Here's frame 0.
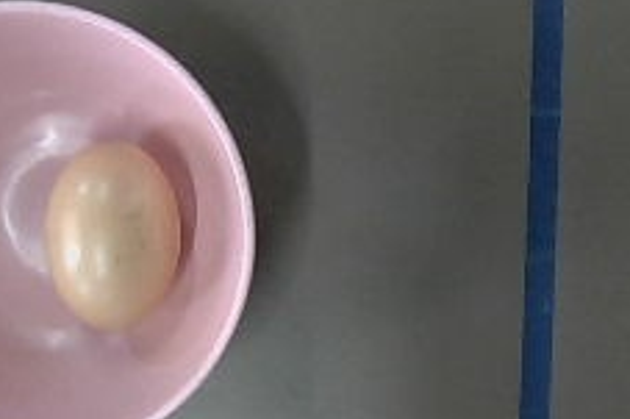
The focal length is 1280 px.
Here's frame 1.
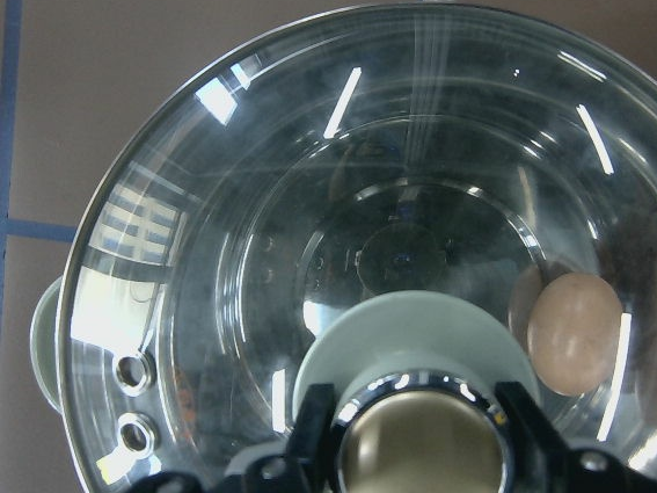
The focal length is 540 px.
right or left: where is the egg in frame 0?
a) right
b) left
b
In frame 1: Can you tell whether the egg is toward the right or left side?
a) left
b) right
b
